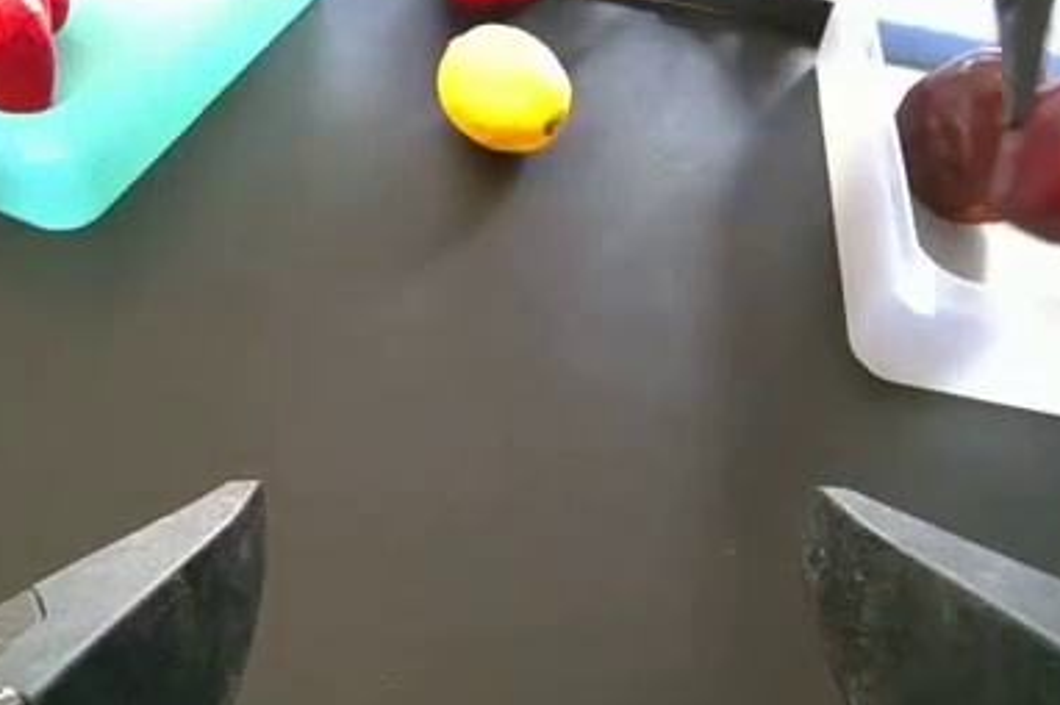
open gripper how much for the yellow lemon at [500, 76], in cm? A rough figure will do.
6 cm.
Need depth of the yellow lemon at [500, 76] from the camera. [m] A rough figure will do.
0.40 m.
